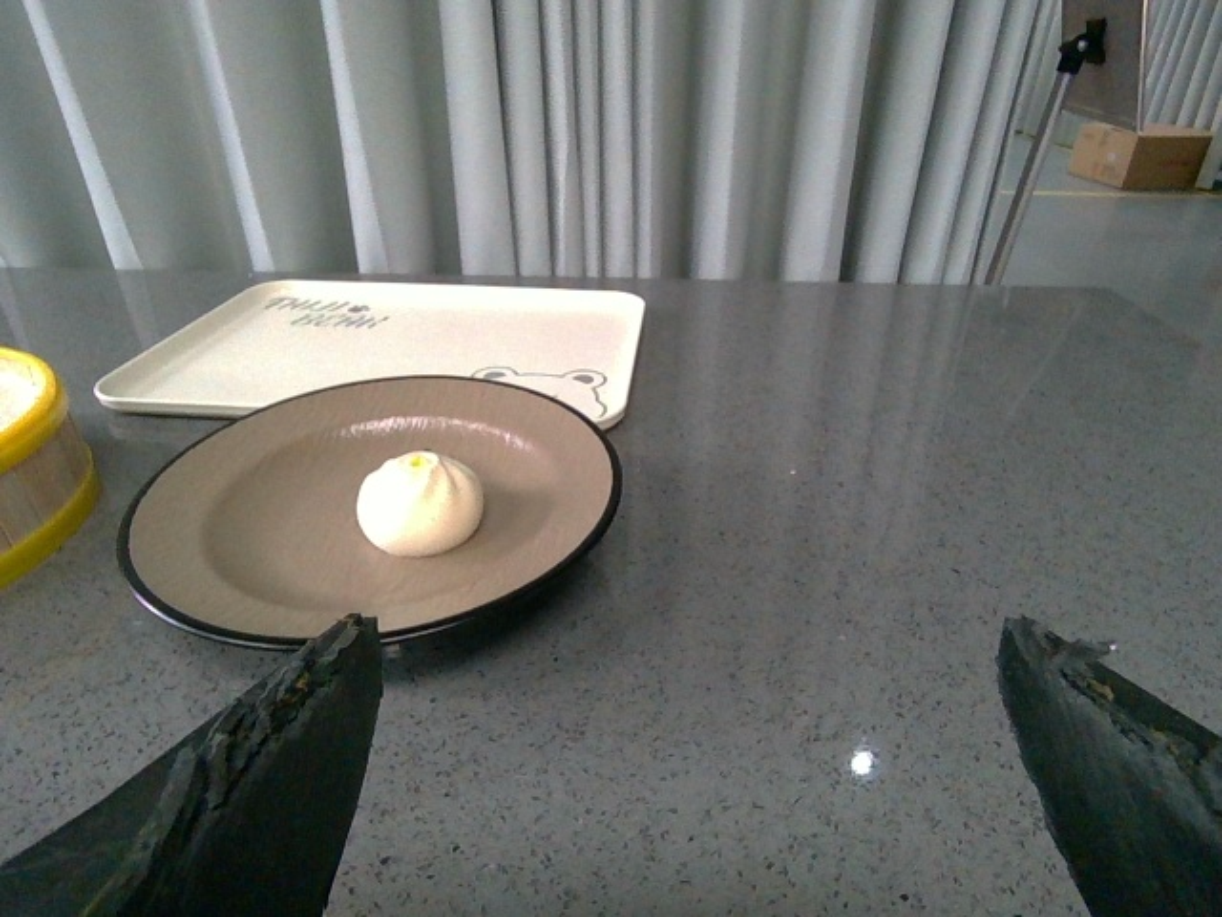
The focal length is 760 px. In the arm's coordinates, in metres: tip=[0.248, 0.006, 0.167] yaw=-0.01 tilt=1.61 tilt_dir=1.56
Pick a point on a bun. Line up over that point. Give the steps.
Bun: at (422, 501)
Where the gripper would land: below the picture
Gap right in the picture ≈ -0.095 m
Gap up in the picture ≈ 0.210 m
Picture right, in the arm's axes = (cos(yaw), sin(yaw)) = (cos(-0.01), sin(-0.01)) = (1.000, -0.010)
Picture up, in the arm's axes = (-sin(yaw), cos(yaw)) = (0.010, 1.000)
Move = gap right × picture right + gap up × picture up = -0.095 × (1.000, -0.010) + 0.210 × (0.010, 1.000) = (-0.093, 0.211) m
New position = tip + move = (0.248, 0.006) + (-0.093, 0.211) = (0.155, 0.217) m
Length of the move = √((-0.093)² + 0.211²) = 0.231 m
Lined up before the move (within 0.02 m)? 0.231 ≥ 0.02, so no
